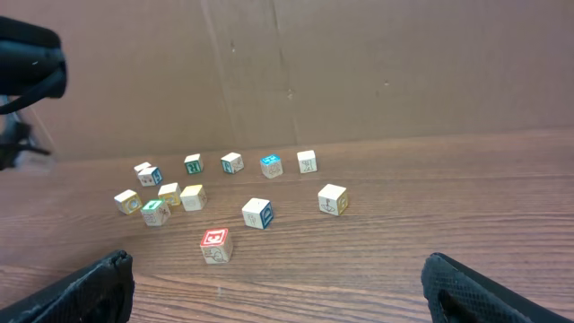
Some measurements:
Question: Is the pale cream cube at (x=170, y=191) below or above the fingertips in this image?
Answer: above

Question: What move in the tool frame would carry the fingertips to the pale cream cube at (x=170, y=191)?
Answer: left: 197 mm, down: 183 mm, forward: 357 mm

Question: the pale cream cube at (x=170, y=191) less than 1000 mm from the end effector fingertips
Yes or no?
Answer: yes

